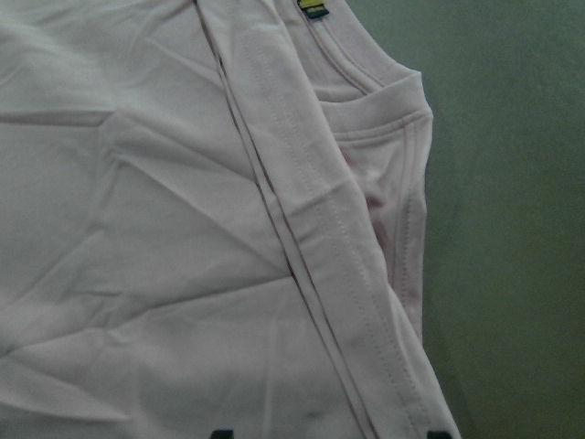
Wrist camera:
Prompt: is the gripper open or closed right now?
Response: it looks open, with the two dark tips at the bottom set well apart.

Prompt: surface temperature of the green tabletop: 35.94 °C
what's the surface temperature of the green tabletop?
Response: 35.94 °C

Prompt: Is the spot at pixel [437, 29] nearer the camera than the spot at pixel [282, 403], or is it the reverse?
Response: spot at pixel [282, 403]

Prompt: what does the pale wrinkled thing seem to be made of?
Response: soft fabric, maybe cotton

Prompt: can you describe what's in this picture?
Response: a pale, pinkish garment with creases is lying on a plain green surface, filling most of the left side. part of it is folded over, with stitched edges and a neckline-like band showing near the top right. a small yellow and dark label peeks out at the top, and two dark tips show at the bottom edge.

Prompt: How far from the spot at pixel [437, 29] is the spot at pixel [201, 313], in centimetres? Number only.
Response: 17

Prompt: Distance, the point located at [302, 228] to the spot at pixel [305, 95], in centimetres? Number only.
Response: 6

